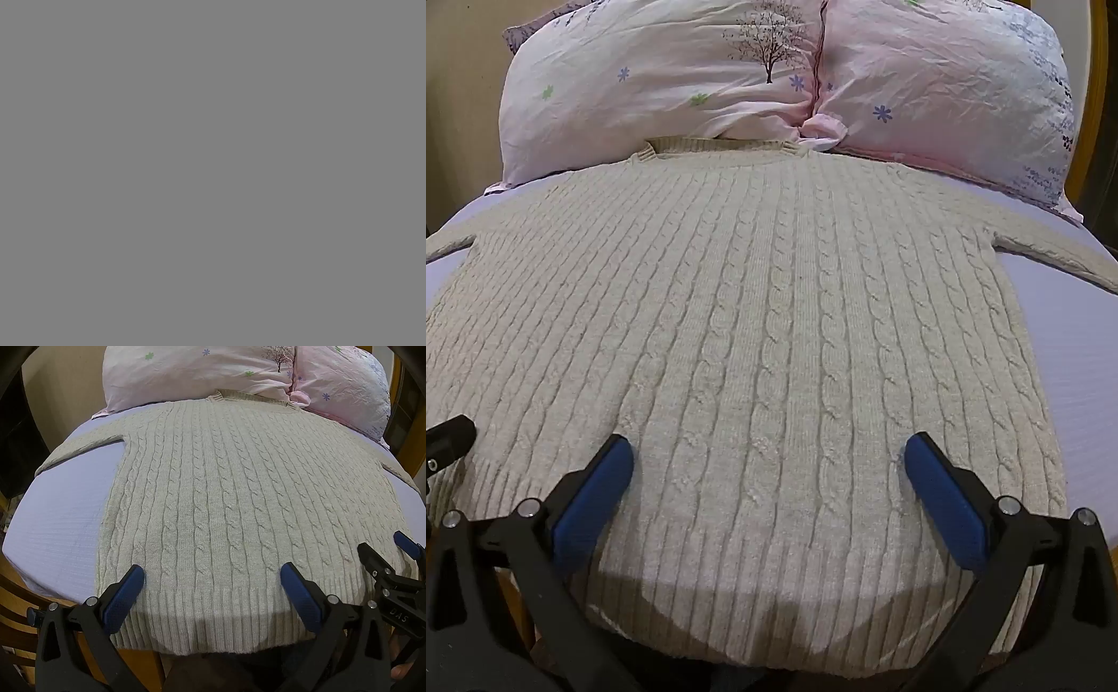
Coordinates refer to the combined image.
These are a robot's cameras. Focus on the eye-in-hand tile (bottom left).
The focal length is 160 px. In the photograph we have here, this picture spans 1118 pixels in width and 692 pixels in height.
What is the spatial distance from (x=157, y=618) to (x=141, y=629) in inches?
0.59

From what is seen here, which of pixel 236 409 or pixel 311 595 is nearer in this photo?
pixel 311 595

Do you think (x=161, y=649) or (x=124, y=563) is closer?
(x=161, y=649)

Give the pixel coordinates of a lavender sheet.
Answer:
[59,527]

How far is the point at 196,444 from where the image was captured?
18.5 cm

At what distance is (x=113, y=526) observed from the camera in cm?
12.5

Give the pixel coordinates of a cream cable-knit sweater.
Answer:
(213,495)

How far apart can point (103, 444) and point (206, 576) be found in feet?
0.918

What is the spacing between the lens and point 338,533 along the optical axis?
0.113 metres

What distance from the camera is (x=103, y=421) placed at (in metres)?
0.303

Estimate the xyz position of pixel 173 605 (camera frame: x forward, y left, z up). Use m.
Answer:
(0.093, 0.023, -0.056)

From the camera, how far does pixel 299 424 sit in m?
0.225

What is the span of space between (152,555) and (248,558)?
6.8 centimetres

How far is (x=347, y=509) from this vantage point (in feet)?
0.412

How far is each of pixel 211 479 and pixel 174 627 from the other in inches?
5.04

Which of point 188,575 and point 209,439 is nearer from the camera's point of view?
point 188,575

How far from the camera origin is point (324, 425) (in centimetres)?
23.5

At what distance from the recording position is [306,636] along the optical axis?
76mm

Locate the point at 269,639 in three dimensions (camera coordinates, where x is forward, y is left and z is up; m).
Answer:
(0.079, -0.039, -0.078)
